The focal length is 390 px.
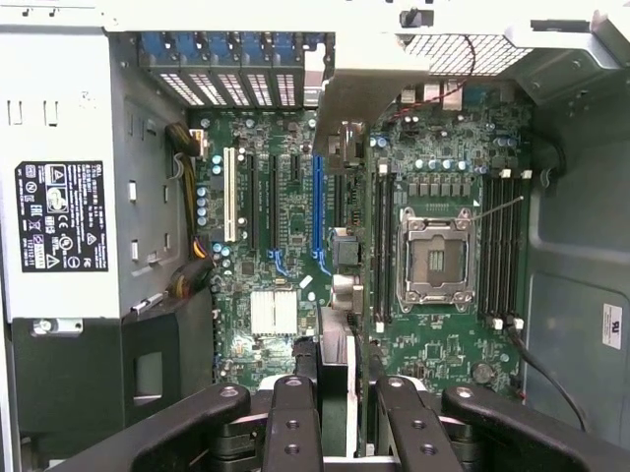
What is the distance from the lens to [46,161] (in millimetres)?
221

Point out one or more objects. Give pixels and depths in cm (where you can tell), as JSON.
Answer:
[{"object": "grey power supply", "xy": [59, 177], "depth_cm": 22.2}, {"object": "black label", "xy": [60, 216], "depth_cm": 22.3}, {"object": "gpu", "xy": [335, 295]}, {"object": "motherboard", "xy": [285, 246], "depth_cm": 37.3}, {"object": "computer case", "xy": [581, 246], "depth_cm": 30.7}, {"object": "empty silver cpu socket", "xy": [435, 259], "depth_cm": 37.6}]

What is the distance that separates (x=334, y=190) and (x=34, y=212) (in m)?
0.234

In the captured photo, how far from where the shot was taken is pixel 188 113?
36.0 cm

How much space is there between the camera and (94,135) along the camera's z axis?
0.724 feet

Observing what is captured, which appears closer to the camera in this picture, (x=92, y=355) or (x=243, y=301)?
(x=92, y=355)

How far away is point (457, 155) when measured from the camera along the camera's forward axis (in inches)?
14.62

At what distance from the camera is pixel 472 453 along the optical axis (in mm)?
96

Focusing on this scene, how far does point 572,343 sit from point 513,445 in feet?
0.938

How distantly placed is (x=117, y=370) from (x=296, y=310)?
17.4 cm

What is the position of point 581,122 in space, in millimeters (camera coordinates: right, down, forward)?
(212, -94, 304)

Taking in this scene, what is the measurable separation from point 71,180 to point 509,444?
24.3 centimetres

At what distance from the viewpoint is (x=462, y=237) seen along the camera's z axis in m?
0.372

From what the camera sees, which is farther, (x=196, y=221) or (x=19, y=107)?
(x=196, y=221)

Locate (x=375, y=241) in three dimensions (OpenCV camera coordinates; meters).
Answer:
(0.059, 0.001, 0.373)

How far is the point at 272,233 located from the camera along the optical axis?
365 millimetres

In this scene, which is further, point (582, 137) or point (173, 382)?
point (582, 137)

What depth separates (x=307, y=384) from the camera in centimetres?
10.6
